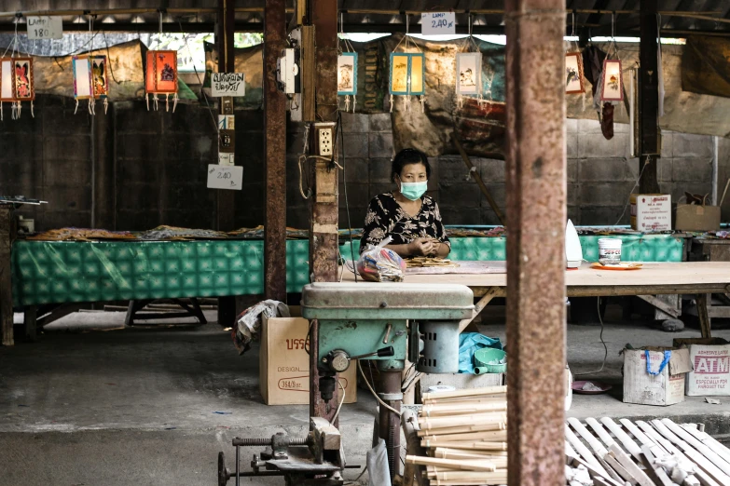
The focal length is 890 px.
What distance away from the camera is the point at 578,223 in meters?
12.6

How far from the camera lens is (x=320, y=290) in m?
4.26

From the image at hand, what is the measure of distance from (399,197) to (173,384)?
2351mm

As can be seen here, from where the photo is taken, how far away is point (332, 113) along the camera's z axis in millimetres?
5465

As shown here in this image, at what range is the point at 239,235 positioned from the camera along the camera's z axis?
9766 mm

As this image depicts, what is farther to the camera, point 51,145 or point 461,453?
point 51,145

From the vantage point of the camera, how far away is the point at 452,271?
20.2ft

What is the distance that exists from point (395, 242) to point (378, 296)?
2.59 m

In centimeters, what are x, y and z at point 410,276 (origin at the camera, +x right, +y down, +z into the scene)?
(30, 22, 591)

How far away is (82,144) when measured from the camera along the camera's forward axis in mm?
12039

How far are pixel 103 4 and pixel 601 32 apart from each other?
6.21 meters

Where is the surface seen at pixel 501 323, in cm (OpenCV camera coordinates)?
(161, 96, 1053)

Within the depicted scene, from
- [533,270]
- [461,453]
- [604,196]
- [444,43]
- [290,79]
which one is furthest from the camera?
[604,196]

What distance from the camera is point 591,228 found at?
1091 centimetres

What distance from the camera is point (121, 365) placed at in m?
7.93

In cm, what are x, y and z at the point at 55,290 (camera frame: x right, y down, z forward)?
(-314, 49, 902)

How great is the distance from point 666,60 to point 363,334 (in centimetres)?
798

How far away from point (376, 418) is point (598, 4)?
321 inches

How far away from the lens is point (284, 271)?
24.3ft

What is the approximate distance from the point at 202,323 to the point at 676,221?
5745mm

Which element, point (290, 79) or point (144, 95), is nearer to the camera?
point (290, 79)

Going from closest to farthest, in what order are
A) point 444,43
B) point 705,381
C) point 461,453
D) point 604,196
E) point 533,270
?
1. point 533,270
2. point 461,453
3. point 705,381
4. point 444,43
5. point 604,196

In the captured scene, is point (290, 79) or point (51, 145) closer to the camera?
point (290, 79)
